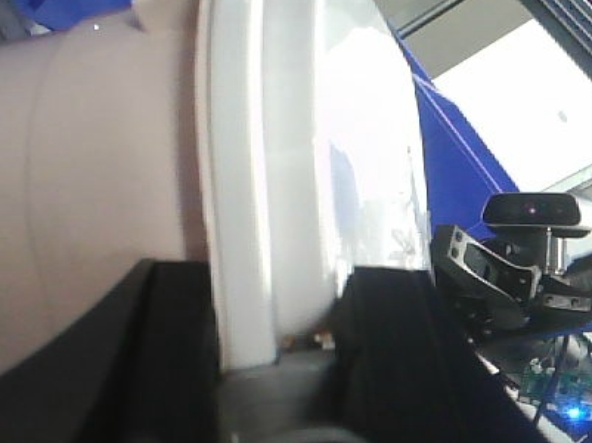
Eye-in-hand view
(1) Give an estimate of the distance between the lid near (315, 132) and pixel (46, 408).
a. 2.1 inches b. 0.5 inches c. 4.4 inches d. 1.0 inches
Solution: a. 2.1 inches
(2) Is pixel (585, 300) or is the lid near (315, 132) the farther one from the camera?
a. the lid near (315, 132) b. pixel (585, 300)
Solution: b. pixel (585, 300)
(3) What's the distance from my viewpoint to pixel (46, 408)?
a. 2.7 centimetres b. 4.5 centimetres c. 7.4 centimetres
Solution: c. 7.4 centimetres
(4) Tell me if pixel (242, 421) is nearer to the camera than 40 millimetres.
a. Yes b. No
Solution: b. No
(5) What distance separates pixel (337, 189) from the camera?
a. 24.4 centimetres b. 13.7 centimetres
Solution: b. 13.7 centimetres
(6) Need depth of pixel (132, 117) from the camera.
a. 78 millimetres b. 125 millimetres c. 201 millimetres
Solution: b. 125 millimetres
